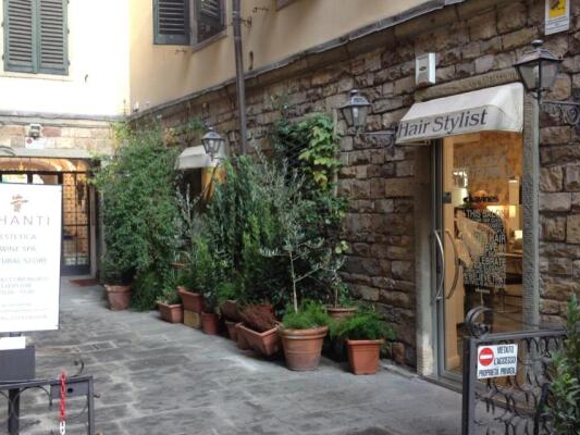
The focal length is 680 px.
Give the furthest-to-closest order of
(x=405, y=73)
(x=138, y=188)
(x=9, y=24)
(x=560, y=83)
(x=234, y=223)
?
1. (x=9, y=24)
2. (x=138, y=188)
3. (x=234, y=223)
4. (x=405, y=73)
5. (x=560, y=83)

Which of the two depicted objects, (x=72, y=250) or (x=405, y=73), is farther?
(x=72, y=250)

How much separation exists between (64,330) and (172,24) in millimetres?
4790

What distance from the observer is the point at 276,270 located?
6.90 metres

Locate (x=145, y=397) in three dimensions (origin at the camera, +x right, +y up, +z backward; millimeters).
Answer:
(-1160, -1443, -5478)

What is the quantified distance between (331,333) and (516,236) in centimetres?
197

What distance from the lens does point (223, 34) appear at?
31.0 ft

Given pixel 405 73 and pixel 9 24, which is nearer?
pixel 405 73

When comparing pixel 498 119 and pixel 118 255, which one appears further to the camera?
pixel 118 255

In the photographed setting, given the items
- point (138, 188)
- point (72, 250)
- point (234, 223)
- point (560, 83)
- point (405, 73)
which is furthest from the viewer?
point (72, 250)

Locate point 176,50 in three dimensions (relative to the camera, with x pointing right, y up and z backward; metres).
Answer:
(-1.81, 2.68, -10.96)

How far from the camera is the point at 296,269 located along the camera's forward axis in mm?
6863

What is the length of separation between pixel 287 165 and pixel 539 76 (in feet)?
11.6

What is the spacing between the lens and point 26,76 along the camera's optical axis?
11958mm

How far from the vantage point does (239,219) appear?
25.6ft

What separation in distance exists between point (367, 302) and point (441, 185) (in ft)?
4.67

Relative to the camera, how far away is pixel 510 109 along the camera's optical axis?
4918 mm

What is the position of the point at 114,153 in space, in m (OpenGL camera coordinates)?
(-3.14, 1.14, -12.24)

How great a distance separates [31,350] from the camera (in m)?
3.66

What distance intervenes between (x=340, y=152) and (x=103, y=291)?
6815mm

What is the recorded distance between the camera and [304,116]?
757 centimetres

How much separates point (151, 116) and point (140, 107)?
2.47 ft

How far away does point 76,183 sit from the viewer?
1493 cm
